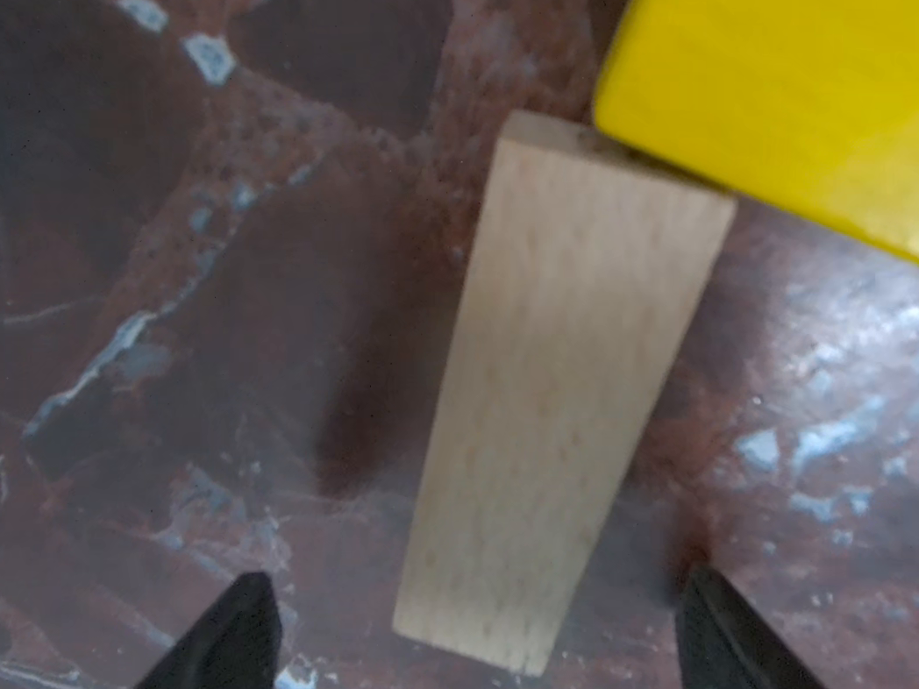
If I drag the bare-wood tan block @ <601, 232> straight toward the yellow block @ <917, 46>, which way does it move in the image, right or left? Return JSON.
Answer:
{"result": "right"}
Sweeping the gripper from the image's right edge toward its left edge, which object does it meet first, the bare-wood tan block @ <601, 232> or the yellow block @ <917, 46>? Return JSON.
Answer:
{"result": "the yellow block"}
